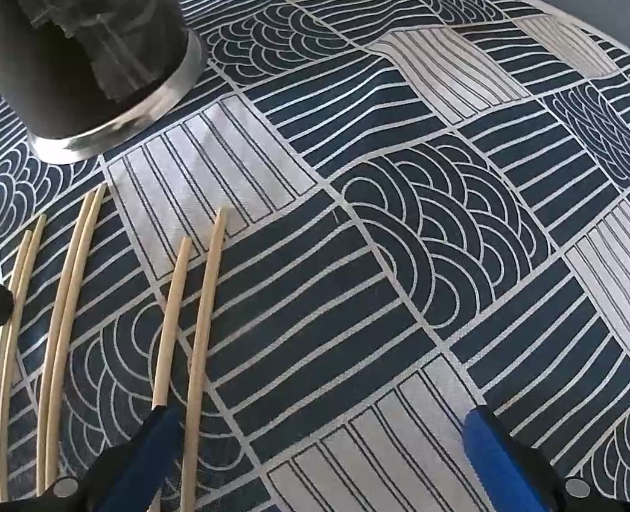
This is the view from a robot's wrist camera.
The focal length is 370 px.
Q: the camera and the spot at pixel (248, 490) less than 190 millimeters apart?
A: yes
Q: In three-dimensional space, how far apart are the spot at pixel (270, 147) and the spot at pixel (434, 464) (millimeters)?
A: 139 millimeters
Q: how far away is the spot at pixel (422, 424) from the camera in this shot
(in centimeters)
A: 10.9 centimeters
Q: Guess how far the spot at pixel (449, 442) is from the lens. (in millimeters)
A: 107 millimeters
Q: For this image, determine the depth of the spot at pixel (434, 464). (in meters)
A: 0.104 meters
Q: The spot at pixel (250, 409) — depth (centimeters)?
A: 11.2 centimeters
